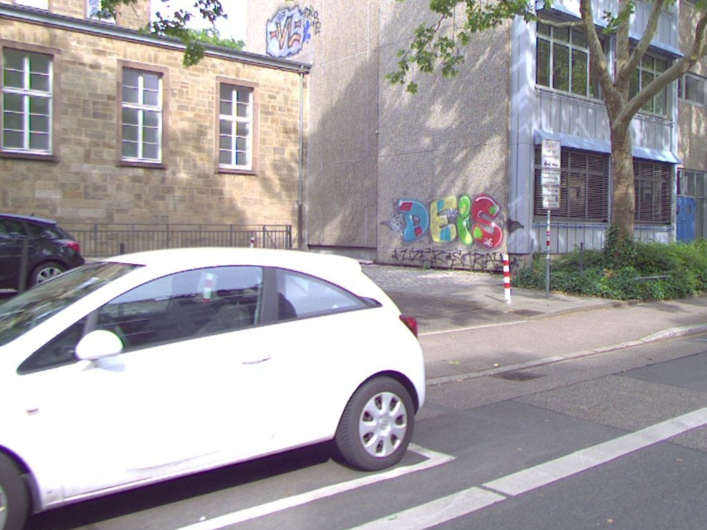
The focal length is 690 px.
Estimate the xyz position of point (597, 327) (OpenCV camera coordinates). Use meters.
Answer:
(4.03, 0.98, 11.25)

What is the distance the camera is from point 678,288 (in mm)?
15011

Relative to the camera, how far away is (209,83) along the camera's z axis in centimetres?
2478

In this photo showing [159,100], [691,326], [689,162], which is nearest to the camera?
[691,326]

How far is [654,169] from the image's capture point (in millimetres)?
23406

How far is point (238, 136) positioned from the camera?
85.3 feet

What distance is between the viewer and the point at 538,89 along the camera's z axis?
1945cm

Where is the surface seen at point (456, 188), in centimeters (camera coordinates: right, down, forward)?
(323, -229, 2126)

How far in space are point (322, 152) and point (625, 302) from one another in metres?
15.5

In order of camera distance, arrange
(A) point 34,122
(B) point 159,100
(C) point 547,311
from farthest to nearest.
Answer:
(B) point 159,100
(A) point 34,122
(C) point 547,311

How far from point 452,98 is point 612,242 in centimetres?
740

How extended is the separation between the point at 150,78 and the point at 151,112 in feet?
3.81

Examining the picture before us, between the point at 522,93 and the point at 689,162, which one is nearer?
the point at 522,93

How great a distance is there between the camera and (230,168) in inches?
1001

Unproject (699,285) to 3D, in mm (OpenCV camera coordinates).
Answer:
(8218, 460, 16061)

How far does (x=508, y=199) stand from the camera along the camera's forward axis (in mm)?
19738

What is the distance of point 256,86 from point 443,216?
9.27 meters

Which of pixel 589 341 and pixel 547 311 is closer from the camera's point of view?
pixel 589 341

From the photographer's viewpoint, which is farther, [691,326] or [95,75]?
[95,75]

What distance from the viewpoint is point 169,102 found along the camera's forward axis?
78.5 feet

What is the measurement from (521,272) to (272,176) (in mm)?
13100

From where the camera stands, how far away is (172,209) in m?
24.2

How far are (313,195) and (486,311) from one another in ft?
52.5
